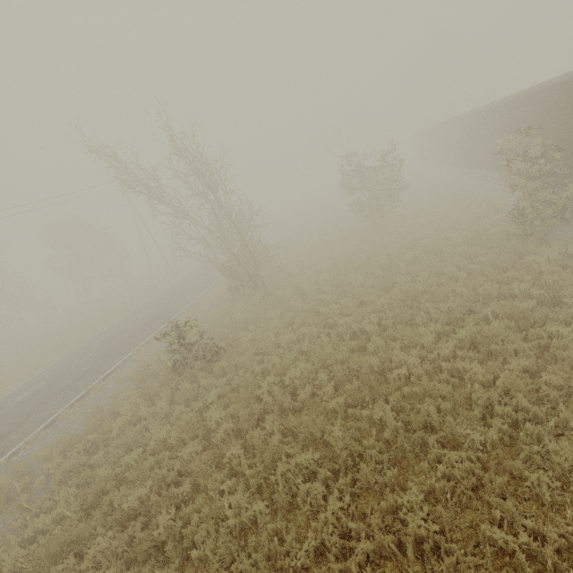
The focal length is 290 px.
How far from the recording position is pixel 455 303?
8977 millimetres

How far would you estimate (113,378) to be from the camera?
43.3 feet

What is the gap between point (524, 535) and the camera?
390 centimetres

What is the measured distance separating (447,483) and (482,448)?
1.24m

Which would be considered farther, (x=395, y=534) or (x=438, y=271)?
(x=438, y=271)

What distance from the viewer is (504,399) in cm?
560

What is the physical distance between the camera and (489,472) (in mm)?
4781

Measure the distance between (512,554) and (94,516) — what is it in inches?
312

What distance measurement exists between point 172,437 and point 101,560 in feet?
8.55

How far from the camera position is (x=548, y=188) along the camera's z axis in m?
10.9

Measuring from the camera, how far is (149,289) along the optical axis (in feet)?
95.9

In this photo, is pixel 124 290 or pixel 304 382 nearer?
pixel 304 382

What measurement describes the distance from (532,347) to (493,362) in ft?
3.96

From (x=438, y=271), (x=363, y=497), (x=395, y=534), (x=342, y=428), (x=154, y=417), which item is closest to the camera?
(x=395, y=534)

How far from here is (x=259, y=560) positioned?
4.76 m

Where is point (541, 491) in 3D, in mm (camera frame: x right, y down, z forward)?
(3869, 3121, 4352)

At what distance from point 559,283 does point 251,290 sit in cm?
1382

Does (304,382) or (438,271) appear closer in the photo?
(304,382)

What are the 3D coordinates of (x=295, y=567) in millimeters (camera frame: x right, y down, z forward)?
(133, 4382, 4473)

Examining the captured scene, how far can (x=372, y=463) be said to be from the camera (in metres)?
5.55

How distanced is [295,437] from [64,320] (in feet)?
113

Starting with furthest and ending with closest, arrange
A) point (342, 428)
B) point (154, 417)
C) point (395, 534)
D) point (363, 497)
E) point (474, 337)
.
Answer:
point (154, 417) > point (474, 337) > point (342, 428) > point (363, 497) > point (395, 534)
